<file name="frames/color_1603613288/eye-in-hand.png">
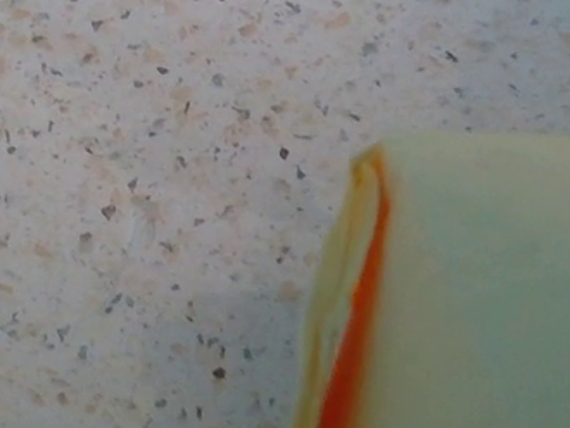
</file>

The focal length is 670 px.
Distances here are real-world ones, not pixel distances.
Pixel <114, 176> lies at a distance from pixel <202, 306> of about 3 cm.
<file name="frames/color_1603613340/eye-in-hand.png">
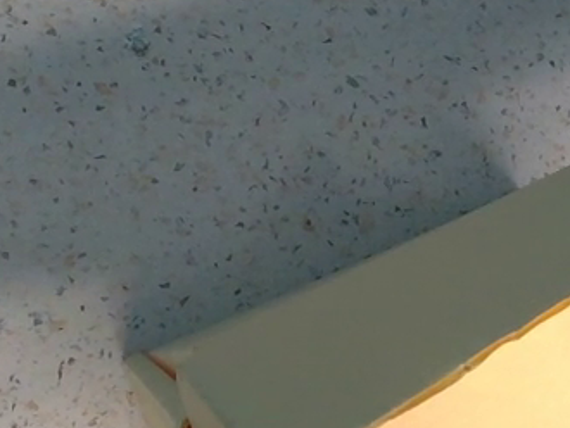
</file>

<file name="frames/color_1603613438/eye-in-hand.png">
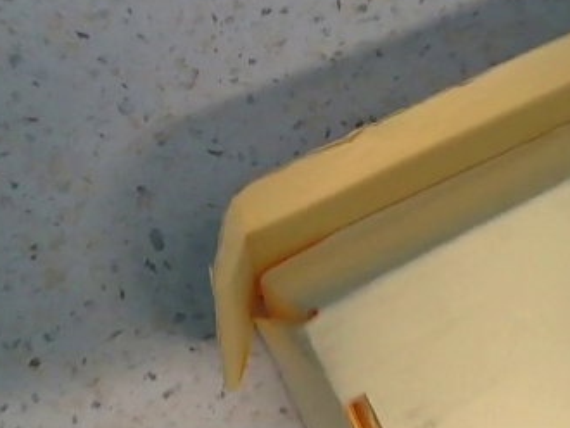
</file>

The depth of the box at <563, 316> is 14 cm.
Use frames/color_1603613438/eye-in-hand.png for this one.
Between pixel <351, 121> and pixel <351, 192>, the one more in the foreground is pixel <351, 192>.
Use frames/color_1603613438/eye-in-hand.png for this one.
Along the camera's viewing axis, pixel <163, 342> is 16 cm out.
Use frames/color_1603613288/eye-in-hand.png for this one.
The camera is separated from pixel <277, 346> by 13 cm.
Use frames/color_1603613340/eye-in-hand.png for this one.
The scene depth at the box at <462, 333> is 10 cm.
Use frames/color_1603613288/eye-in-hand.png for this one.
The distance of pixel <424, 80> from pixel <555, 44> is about 3 cm.
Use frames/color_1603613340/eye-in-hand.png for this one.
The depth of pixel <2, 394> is 19 cm.
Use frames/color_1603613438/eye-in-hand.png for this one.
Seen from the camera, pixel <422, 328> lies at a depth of 13 cm.
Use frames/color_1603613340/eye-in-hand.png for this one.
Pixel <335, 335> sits 11 cm from the camera.
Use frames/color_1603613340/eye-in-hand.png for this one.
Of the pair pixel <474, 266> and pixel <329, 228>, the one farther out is pixel <329, 228>.
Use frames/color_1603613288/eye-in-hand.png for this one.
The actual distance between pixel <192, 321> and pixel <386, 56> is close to 7 cm.
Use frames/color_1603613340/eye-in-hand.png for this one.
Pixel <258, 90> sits 22 cm from the camera.
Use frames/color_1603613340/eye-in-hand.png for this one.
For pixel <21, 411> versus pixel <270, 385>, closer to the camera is pixel <270, 385>.
